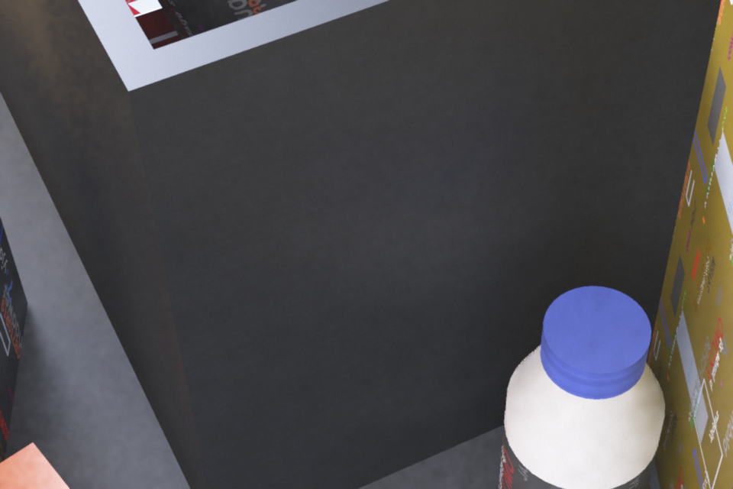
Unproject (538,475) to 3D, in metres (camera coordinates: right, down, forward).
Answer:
(0.051, 0.068, 0.462)

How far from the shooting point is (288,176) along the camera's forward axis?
0.41 metres

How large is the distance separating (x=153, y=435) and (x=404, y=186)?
17.6cm

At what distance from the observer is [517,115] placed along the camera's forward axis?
433mm

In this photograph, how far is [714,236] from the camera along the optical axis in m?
0.41

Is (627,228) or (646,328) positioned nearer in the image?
(646,328)

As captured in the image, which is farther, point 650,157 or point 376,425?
point 376,425

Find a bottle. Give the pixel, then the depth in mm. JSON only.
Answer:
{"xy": [584, 399], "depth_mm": 439}

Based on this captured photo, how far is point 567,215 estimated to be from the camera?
1.575 feet

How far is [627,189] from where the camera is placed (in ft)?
1.59

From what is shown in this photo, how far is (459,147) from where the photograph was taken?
431 mm

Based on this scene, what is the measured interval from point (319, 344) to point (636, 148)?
0.368 feet

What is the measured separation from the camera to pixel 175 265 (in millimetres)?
412

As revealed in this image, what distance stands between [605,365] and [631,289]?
0.11 metres

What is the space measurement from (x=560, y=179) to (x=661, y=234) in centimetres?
6.5

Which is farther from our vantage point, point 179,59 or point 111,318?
point 111,318

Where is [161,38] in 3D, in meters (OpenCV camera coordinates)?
(-0.075, -0.075, 0.568)

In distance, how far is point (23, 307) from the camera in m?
0.59
